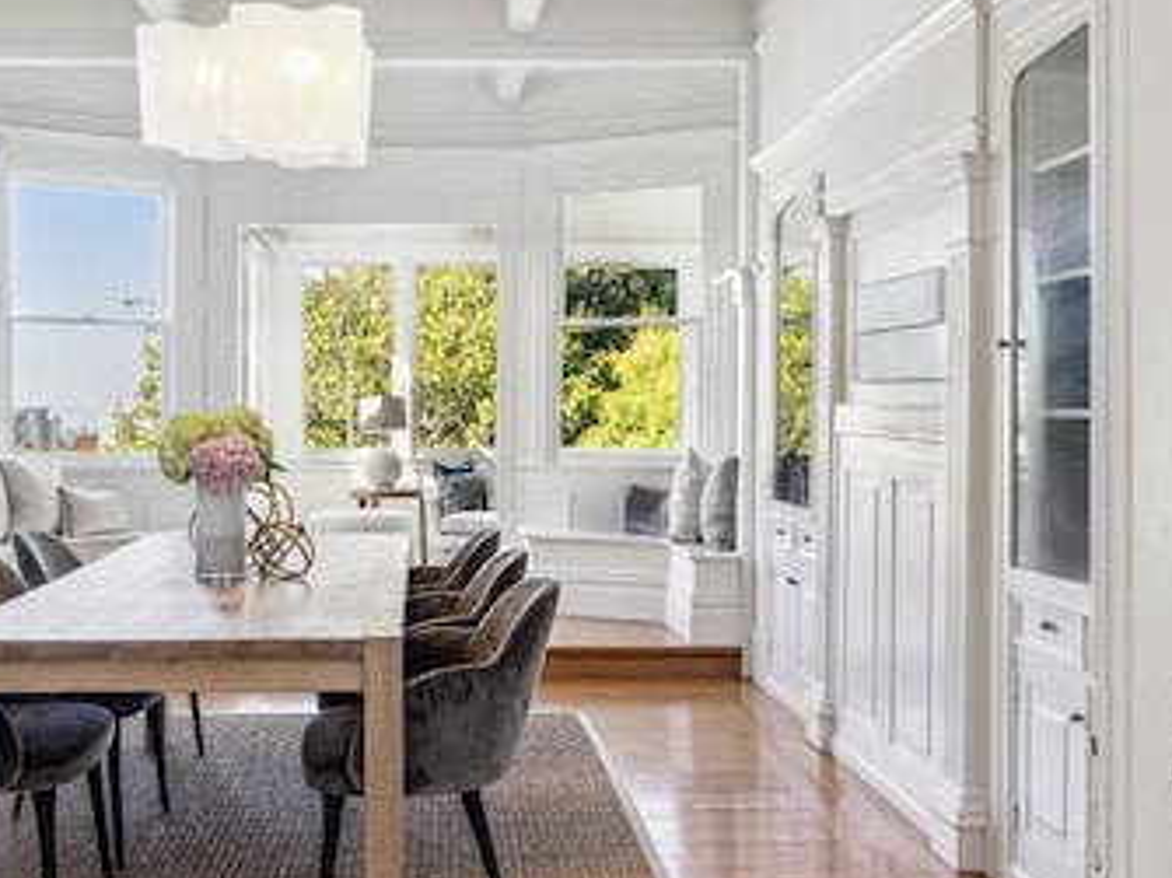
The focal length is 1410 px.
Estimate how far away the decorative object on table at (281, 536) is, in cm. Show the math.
Edge pixels: (272, 479), (272, 581)
Actual size ≈ 28.7 cm
Size in the image = 581 - 479 = 102 px
Depth = focal length · actual size / size in the image = 1410 · 28.7 / 102 = 396.7 cm
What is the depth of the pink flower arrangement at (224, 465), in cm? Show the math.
Edge pixels: (189, 463), (266, 463)
Actual size ≈ 20.5 cm
Size in the image = 266 - 189 = 77 px
Depth = focal length · actual size / size in the image = 1410 · 20.5 / 77 = 375.4 cm
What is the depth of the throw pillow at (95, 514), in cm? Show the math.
Edge pixels: (59, 512), (128, 512)
Actual size ≈ 35.5 cm
Size in the image = 128 - 59 = 69 px
Depth = focal length · actual size / size in the image = 1410 · 35.5 / 69 = 725.4 cm
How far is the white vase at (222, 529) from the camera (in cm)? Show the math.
Edge pixels: (219, 486), (218, 586)
Actual size ≈ 26.9 cm
Size in the image = √((219 - 218)² + (586 - 486)²) = 100 px
Depth = focal length · actual size / size in the image = 1410 · 26.9 / 100 = 379.3 cm
